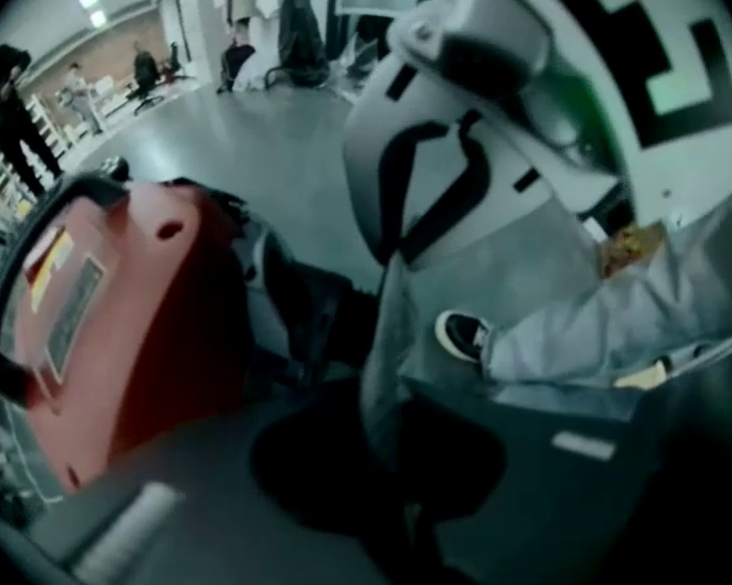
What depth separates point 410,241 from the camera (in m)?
0.116

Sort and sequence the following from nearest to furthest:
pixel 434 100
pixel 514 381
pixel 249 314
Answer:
1. pixel 434 100
2. pixel 249 314
3. pixel 514 381

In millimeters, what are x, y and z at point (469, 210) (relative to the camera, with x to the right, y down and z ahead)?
(49, -38, 84)

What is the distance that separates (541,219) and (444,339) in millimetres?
916

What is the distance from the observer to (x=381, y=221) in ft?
0.336

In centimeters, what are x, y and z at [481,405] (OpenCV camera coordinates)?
(4.1, 4.1, 6.3)

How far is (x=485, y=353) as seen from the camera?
0.447m

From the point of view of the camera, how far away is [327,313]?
0.330ft

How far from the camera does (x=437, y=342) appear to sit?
1.694 feet

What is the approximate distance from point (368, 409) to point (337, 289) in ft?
0.205

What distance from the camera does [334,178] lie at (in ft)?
2.255

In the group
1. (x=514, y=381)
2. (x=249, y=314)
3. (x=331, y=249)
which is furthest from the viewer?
(x=331, y=249)

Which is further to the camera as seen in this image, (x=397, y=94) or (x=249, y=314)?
(x=249, y=314)

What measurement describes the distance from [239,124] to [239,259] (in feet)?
4.320

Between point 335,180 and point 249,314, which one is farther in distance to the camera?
point 335,180

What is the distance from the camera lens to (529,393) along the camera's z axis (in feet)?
1.129

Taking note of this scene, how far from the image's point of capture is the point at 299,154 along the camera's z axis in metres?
0.728

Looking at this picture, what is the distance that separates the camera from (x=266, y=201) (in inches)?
24.01

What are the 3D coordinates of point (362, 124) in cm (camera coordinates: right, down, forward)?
(-0.1, -6.8, 6.7)

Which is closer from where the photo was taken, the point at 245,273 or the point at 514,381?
the point at 245,273

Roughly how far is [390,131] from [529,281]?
0.853 m

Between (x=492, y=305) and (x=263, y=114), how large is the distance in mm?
1517

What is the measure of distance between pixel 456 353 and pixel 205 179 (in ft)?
3.591
